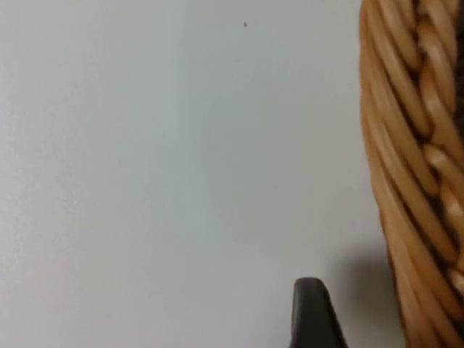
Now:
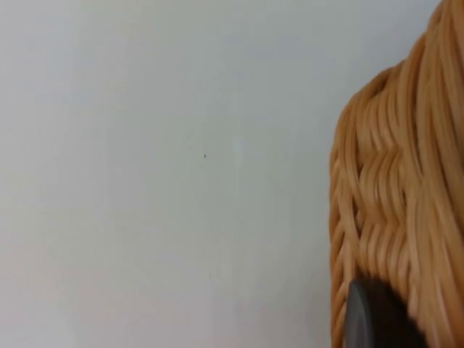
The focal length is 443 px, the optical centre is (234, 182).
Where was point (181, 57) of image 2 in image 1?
out of view
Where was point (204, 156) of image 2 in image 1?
[250, 30]
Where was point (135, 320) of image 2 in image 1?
[187, 248]
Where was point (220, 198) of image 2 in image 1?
[277, 85]
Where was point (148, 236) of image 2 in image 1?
[189, 142]
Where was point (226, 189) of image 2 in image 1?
[284, 72]
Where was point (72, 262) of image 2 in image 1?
[100, 179]
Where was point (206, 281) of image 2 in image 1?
[272, 196]
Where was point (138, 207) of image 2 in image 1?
[173, 106]
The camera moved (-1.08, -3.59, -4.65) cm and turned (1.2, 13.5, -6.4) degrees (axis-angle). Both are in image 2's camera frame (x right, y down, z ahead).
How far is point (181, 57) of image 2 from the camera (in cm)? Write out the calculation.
In image 1: out of view, so can't triangulate
Depth by eye: about 18.3 cm
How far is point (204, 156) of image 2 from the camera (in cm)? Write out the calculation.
In image 1: (250, 30)
Lens distortion: small
Without the rotation = (250, 30) rotated by (-1.2, -13.5, 6.4) degrees = (162, 35)
Disparity in y = 35 - 156 = -121 px
Pixels from centre = 35 - 182 = -147 px
Depth = (focal length * move down - pixels from centre * move ahead) / disparity = (443 * (-3.59) - (-147) * (-4.65)) / (-121) = (-1590.37 - 683.55) / (-121) = -2273.92 / (-121) = 18.8 cm
